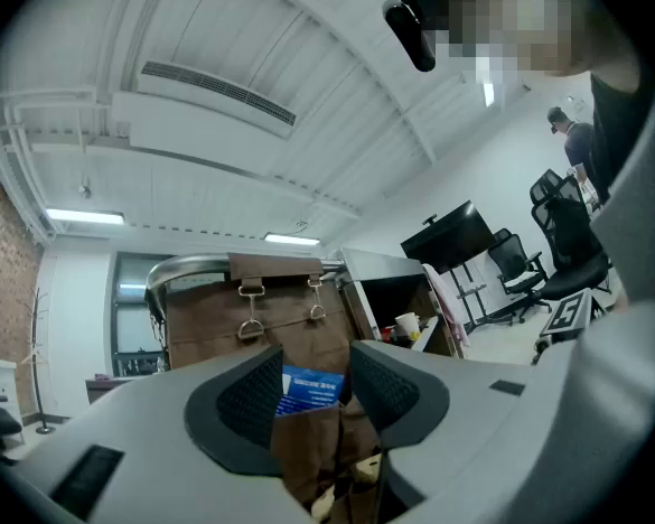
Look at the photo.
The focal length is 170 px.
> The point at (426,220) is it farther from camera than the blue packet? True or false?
true
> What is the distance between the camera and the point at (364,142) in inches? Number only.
82.6
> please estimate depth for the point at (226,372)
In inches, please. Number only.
2.5
